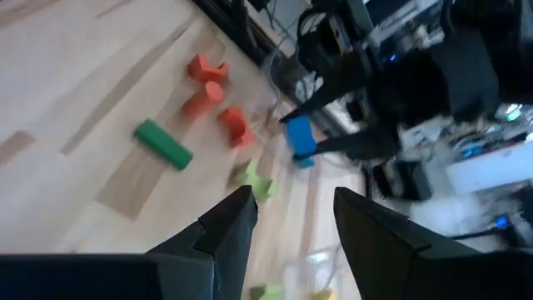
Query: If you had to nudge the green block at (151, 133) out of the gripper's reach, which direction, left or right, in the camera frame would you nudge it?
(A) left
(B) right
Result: (A)
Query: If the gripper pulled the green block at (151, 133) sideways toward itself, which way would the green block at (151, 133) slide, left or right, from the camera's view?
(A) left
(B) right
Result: (B)
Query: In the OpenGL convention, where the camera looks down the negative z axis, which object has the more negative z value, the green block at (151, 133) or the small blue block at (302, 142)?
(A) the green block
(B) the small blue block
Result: (A)
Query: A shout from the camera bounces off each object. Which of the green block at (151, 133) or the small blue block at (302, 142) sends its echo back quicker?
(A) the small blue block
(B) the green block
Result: (A)
